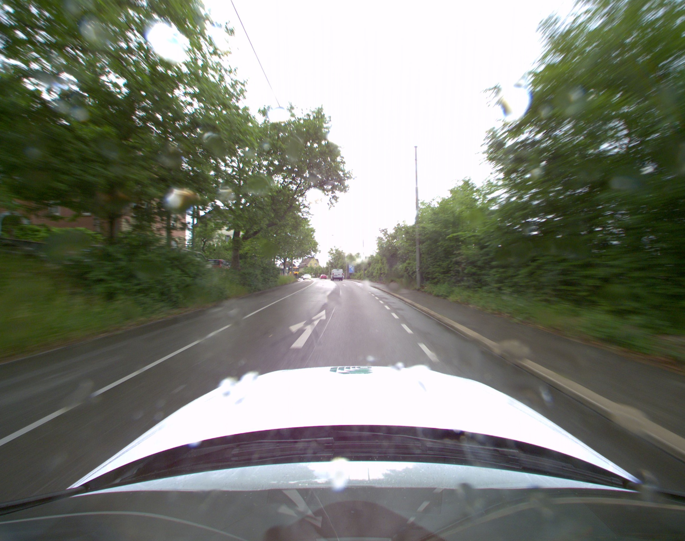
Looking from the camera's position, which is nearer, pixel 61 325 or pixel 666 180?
pixel 666 180

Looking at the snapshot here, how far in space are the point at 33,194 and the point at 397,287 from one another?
19411 mm

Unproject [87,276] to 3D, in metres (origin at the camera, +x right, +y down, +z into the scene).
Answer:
(-7.74, 0.22, 7.65)

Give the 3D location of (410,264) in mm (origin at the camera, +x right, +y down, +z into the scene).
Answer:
(5074, -337, 20458)

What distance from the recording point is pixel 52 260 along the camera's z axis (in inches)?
326

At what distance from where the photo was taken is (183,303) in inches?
433

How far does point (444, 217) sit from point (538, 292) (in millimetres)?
7602

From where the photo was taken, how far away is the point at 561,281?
6286mm

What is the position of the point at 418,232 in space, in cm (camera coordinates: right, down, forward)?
(443, -224, 1591)

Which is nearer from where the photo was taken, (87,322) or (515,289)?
(87,322)

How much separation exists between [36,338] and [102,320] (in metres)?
1.64

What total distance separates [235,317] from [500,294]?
871cm

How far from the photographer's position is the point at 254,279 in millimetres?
19688

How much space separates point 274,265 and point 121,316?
18435mm

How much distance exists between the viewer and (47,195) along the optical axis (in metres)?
8.46

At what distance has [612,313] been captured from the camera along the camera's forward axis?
5.32 metres

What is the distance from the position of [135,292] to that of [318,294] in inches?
387

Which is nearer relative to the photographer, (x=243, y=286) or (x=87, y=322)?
(x=87, y=322)

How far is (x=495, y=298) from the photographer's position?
28.2ft

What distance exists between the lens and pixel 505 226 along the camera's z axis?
746cm

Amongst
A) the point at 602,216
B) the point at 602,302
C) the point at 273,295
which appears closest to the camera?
the point at 602,302

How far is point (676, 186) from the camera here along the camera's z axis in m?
3.64

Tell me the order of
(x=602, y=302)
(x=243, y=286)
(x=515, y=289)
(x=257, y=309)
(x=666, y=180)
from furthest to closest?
(x=243, y=286) → (x=257, y=309) → (x=515, y=289) → (x=602, y=302) → (x=666, y=180)
